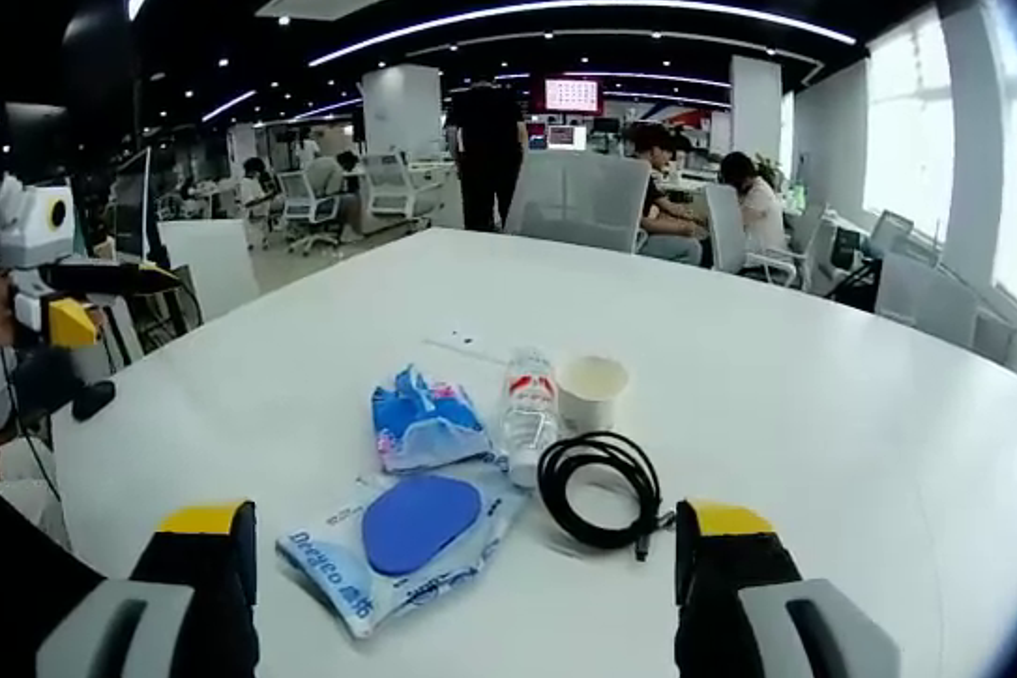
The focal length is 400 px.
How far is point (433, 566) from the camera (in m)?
0.261
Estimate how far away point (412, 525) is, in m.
0.296
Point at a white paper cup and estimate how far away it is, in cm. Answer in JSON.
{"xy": [583, 392], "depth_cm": 39.0}
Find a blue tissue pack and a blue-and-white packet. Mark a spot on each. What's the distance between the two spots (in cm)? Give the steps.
Blue tissue pack: pixel (429, 426), depth ≈ 36.1 cm
Blue-and-white packet: pixel (324, 547), depth ≈ 27.5 cm
Difference across the image ≈ 12.0 cm
Depth difference = 36.1 - 27.5 = 8.6 cm
Straight-line distance = √(difference across the image² + depth difference²) = √(12.0² + 8.6²) = 14.8 cm
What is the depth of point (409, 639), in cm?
21.5
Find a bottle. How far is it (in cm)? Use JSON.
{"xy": [529, 448], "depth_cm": 34.9}
